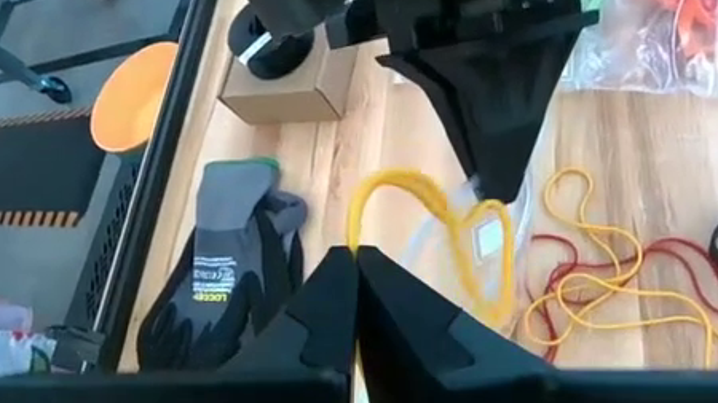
further back: the small box at [281, 88] or pixel [48, 24]: pixel [48, 24]
farther of pixel [425, 148] and pixel [82, 219]: pixel [82, 219]
the small box at [281, 88] distance from pixel [48, 24] (centimeters): 261
range to pixel [117, 96] (centimeters): 68
